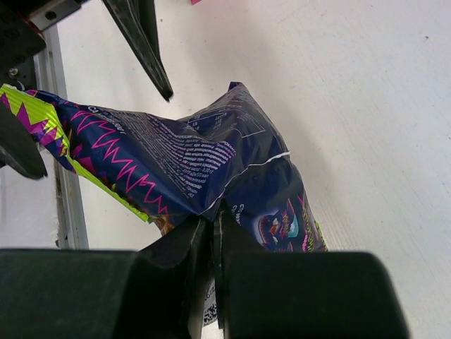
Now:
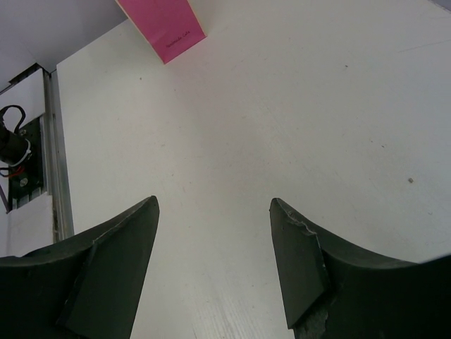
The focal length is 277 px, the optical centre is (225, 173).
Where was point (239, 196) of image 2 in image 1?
hidden
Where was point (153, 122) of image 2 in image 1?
[178, 79]
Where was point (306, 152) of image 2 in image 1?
[367, 142]
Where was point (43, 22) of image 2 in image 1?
out of view
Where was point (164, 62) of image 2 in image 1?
[192, 2]
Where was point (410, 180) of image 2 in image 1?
out of view
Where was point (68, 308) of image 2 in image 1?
on the gripper
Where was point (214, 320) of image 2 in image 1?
hidden
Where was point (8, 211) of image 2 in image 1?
[0, 166]
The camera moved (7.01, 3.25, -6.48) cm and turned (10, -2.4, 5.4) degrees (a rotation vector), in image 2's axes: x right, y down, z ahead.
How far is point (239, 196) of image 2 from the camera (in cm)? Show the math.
Match in image 1: hidden, so can't triangulate
Depth ≈ 40.1 cm
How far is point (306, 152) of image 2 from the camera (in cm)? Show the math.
Match in image 1: (367, 142)
Lens distortion: small
Without the rotation = (367, 142) rotated by (-10, 2.4, -5.4) degrees = (379, 176)
Parallax in x = 379 - 306 = 73 px
Pixels from centre = 379 - 225 = 154 px
Depth = (focal length * move right - pixels from centre * move ahead) / parallax = (277 * 7.01 - 154 * (-6.48)) / 73 = (1941.77 - (-997.92)) / 73 = 2939.69 / 73 = 40.3 cm
